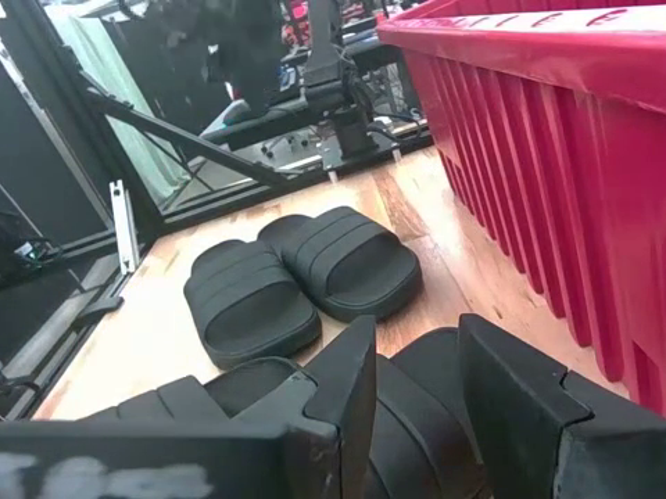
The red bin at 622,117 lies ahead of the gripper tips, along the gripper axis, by 5 centimeters.
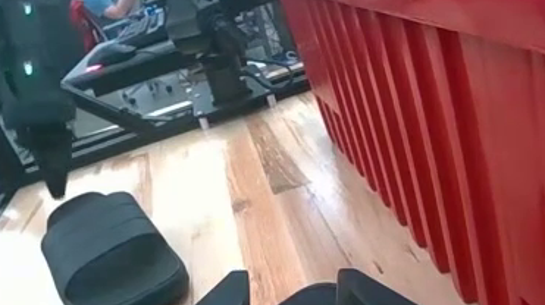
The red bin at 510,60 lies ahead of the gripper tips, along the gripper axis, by 5 centimeters.
